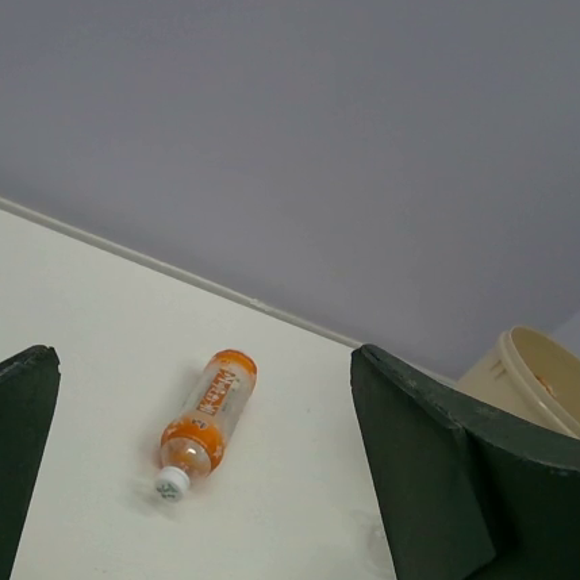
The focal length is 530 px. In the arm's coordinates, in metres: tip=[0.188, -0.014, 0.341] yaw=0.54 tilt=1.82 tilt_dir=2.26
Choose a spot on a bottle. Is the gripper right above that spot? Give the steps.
Bottle: at (196, 437)
Where the gripper would land: below the picture
Error right in the picture ≈ 0.132 m
Error up in the picture ≈ 0.236 m
Picture right, in the arm's axes = (cos(yaw), sin(yaw)) = (cos(0.54), sin(0.54)) = (0.858, 0.514)
Picture up, in the arm's axes = (-sin(yaw), cos(yaw)) = (-0.514, 0.858)
Move = error right * picture right + error up * picture up = 0.132 * (0.858, 0.514) + 0.236 * (-0.514, 0.858) = (-0.008, 0.270) m
Goal = tip + move = (0.188, -0.014) + (-0.008, 0.270) = (0.180, 0.256) m
Length of the move = sqrt((-0.008)^2 + 0.270^2) = 0.270 m
Lined up (within 0.02 m)? 0.270 >= 0.02, so no
